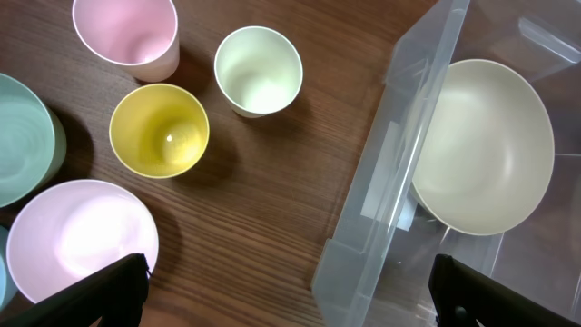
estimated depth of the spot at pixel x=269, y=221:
33.8 centimetres
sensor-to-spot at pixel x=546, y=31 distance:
31.1 centimetres
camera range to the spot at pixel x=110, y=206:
29.9 centimetres
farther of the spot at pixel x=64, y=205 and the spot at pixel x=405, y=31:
The spot at pixel x=405, y=31
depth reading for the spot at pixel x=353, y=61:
36.5 centimetres
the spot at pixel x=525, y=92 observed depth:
32.8 centimetres
